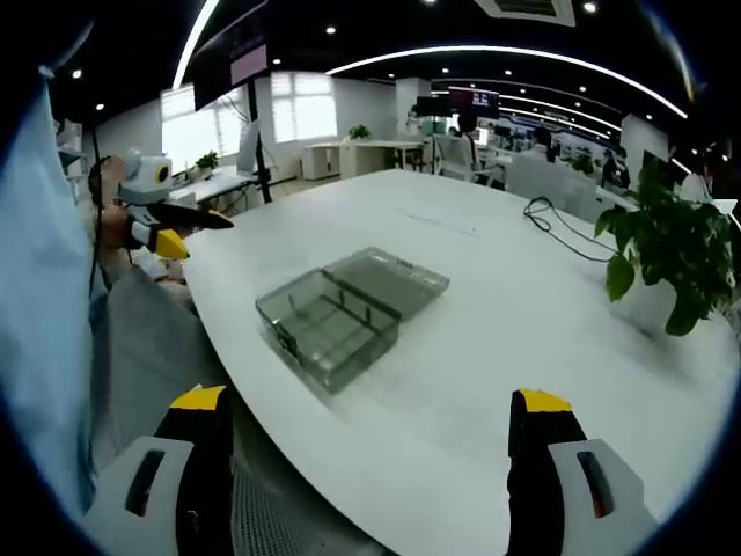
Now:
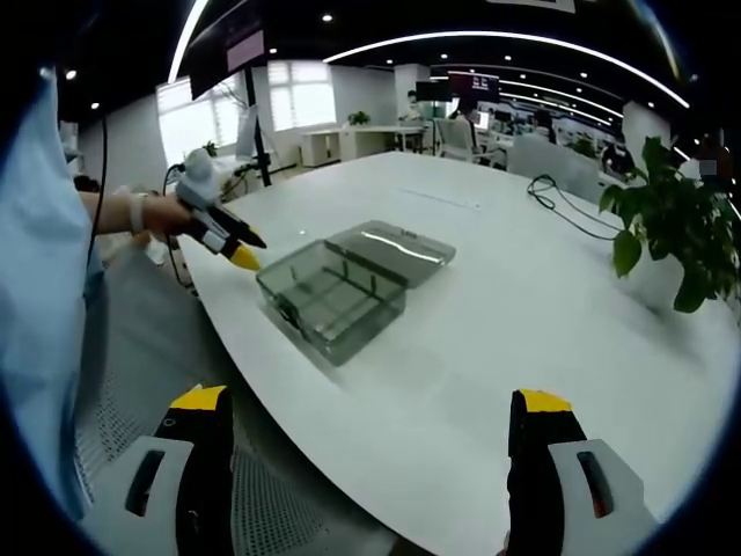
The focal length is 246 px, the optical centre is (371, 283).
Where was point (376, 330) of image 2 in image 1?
[371, 360]
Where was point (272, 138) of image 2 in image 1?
[273, 152]
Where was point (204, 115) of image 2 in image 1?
[206, 123]
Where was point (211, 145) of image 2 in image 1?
[213, 154]
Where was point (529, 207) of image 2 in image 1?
[525, 231]
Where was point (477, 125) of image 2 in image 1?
[477, 141]
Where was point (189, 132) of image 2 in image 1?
[191, 140]
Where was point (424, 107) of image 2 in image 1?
[424, 122]
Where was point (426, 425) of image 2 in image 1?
[415, 451]
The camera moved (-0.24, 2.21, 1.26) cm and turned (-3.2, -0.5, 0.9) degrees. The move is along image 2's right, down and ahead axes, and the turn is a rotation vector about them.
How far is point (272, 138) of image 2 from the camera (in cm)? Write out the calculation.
Same point in image 1: (273, 152)
Lens distortion: too large to triangulate
Depth ≈ 392.6 cm
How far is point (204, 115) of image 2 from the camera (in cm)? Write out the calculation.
Same point in image 1: (206, 123)
Lens distortion: too large to triangulate
Depth ≈ 284.6 cm
